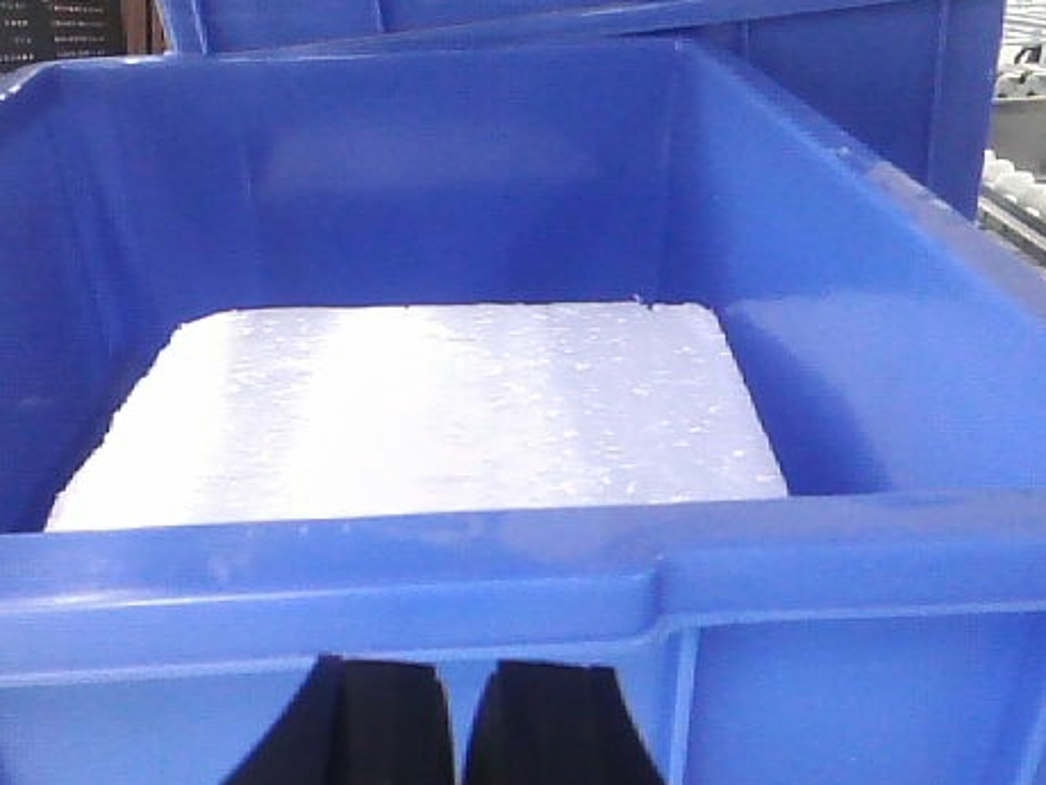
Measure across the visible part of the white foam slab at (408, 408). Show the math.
Real span ≈ 24.0 cm
Opposite edges: (114, 422), (746, 394)
Span in pixels = sqrt((746 - 114)^2 + (422 - 394)^2) = 633 px
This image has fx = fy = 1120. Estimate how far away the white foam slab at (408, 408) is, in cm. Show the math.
Distance = focal length * real span / span in pixels = 1120 * 24.0 / 633 = 42.5 cm
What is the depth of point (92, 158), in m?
0.61
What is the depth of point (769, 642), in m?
0.20
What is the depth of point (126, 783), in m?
0.21
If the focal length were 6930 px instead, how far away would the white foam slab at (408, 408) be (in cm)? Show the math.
Distance = focal length * real span / span in pixels = 6930 * 24.0 / 633 = 262.7 cm
